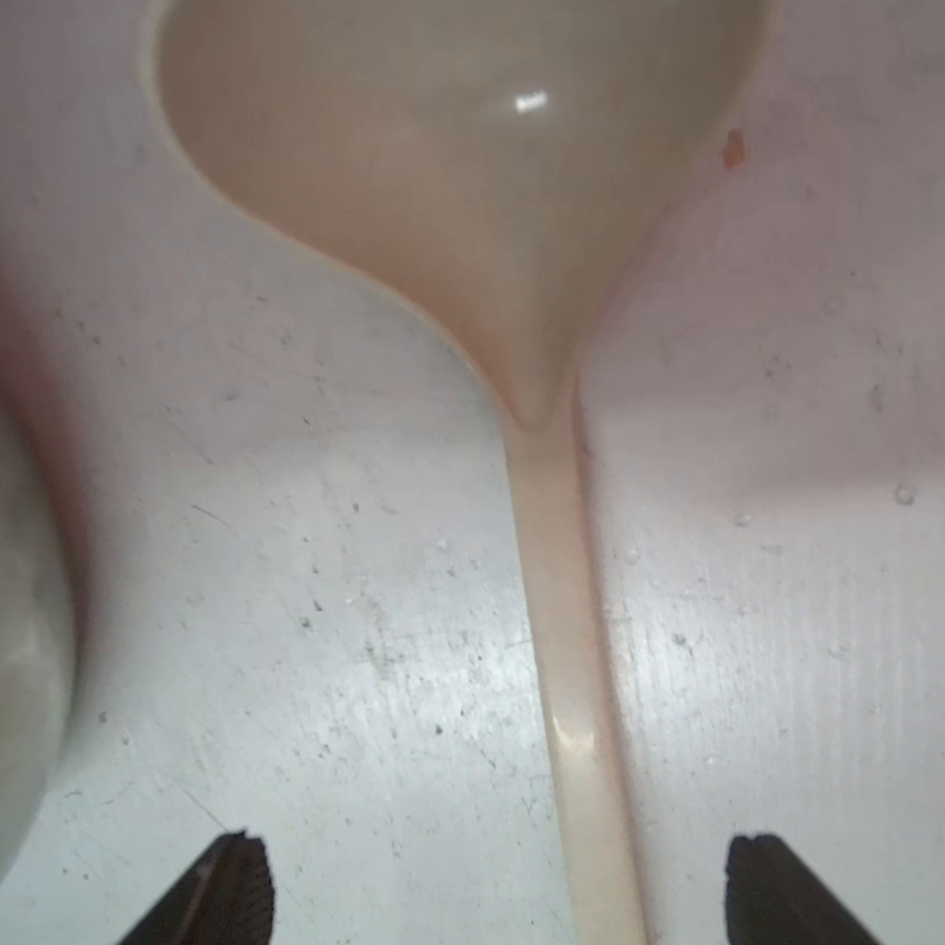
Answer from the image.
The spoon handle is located 83 millimeters from the end effector's fingertips.
